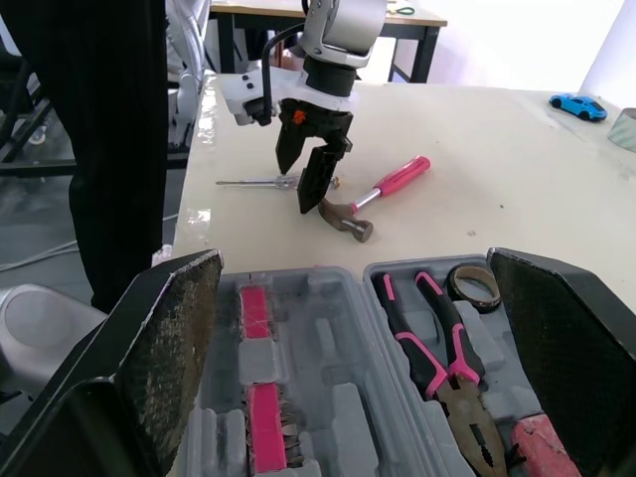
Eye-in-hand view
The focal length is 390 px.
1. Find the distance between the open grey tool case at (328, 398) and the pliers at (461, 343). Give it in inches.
Roughly 3.8 in.
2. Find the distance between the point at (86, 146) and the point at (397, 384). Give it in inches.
Roughly 34.1 in.
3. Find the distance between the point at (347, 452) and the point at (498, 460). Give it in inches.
Roughly 3.3 in.
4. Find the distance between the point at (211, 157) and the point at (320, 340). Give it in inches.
Roughly 11.3 in.
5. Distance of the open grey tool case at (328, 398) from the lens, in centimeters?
Roughly 23.2 cm.
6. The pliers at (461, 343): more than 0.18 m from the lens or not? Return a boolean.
True
